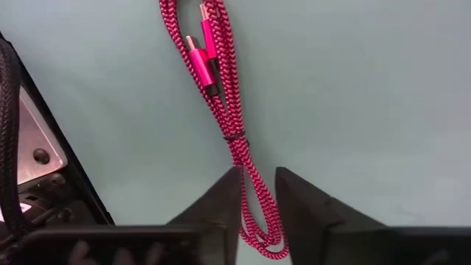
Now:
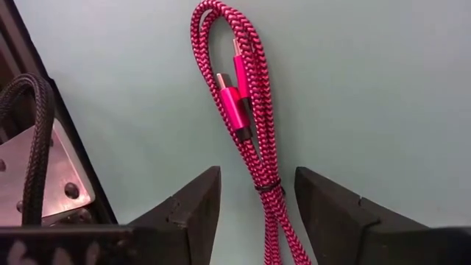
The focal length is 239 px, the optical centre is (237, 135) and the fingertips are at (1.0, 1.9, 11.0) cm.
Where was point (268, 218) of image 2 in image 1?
[236, 165]
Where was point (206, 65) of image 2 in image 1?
[175, 28]
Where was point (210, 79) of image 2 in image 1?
[179, 41]
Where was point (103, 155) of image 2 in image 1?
[73, 121]
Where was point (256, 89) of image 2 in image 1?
[222, 49]
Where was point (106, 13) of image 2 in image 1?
out of view
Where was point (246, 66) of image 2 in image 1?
[213, 29]
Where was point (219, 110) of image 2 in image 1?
[189, 70]
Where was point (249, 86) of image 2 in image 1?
[216, 47]
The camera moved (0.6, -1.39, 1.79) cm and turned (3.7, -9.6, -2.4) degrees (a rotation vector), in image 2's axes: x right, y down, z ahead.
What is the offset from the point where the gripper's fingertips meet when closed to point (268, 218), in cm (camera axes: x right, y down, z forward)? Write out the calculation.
In image 1: (236, 165)
Lens distortion: small
With the camera's turn undone = (236, 165) rotated by (-3.7, 9.6, 2.4) degrees = (275, 182)
Disparity in y = 182 - 218 = -36 px
Pixels from centre = 182 - 135 = 47 px
Depth = (focal length * move down - pixels from centre * move ahead) / disparity = (239 * (-1.39) - 47 * 1.79) / (-36) = (-332.21 - 84.13) / (-36) = -416.34 / (-36) = 11.6 cm
Right of the camera = (x - centre x) * depth / focal length = (268 - 237) * 11.6 / 239 = 1.5 cm
Down from the camera = (y - centre y) * depth / focal length = (218 - 135) * 11.6 / 239 = 4.0 cm
From the fingertips = (right, down, depth) - fingertips = (1.5, 4.0, 11.6) - (1.0, 1.9, 11.0) = (0.5, 2.1, 0.6) cm
Would the fingertips close on that exact spot? no
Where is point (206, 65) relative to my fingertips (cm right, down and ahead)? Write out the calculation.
In image 1: (175, 28)
Lens distortion: small
With the camera's turn undone = (175, 28) rotated by (-3.7, 9.6, 2.4) degrees = (221, 47)
Disparity in y = 47 - 65 = -18 px
Pixels from centre = 47 - 135 = -88 px
Depth = (focal length * move down - pixels from centre * move ahead) / disparity = (239 * (-1.39) - (-88) * 1.79) / (-18) = (-332.21 - (-157.52)) / (-18) = -174.69 / (-18) = 9.7 cm
Right of the camera = (x - centre x) * depth / focal length = (206 - 237) * 9.7 / 239 = -1.3 cm
Down from the camera = (y - centre y) * depth / focal length = (65 - 135) * 9.7 / 239 = -2.8 cm
From the fingertips = (right, down, depth) - fingertips = (-1.3, -2.8, 9.7) - (1.0, 1.9, 11.0) = (-2.3, -4.7, -1.3) cm
Would the fingertips close on that exact spot? no
